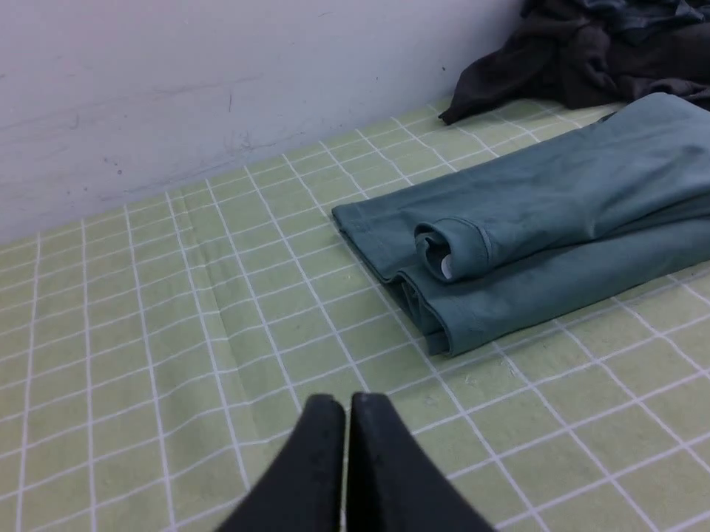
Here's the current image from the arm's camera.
In the real scene, the spot at pixel (302,24) and the spot at pixel (579,507) are separated by 0.584 meters, point to point.
As far as I can tell, the spot at pixel (579,507) is 0.363 meters from the camera.
Between the spot at pixel (592,508) and the spot at pixel (658,200), the distance is 0.241 meters.
Measured from the camera, the spot at pixel (115,350) is 0.544 meters away.
Looking through the camera, the spot at pixel (302,24) is about 0.750 meters away.
The image puts the spot at pixel (592,508) at a depth of 0.362 meters.
As far as I can tell, the spot at pixel (41,292) is 0.638 meters from the camera.
The spot at pixel (658,200) has a depth from the camera of 0.496 meters.
